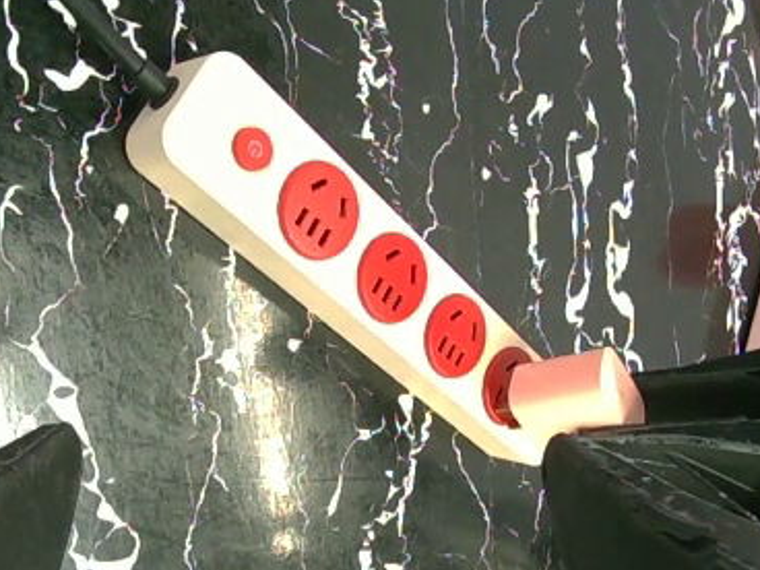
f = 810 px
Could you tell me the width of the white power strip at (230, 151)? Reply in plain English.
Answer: My estimate is 0.051 metres.
